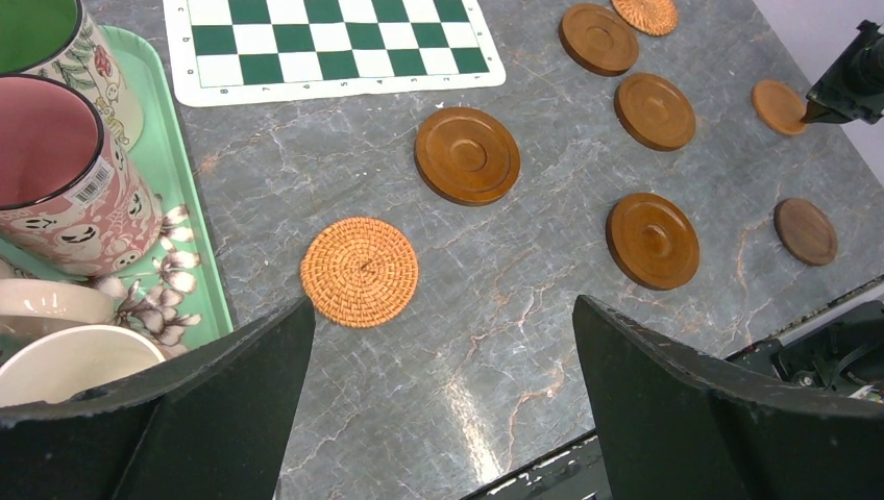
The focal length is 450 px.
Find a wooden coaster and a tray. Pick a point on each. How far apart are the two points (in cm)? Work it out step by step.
Wooden coaster: at (465, 145), depth ≈ 45.9 cm
Tray: at (167, 291), depth ≈ 34.1 cm
Offset across the image ≈ 26.9 cm
Depth offset = 45.9 − 34.1 = 11.8 cm
Total distance = √(offset across the image² + depth offset²) = √(26.9² + 11.8²) = 29.4 cm
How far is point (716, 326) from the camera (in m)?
0.472
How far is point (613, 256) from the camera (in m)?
0.465
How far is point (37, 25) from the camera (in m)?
0.313
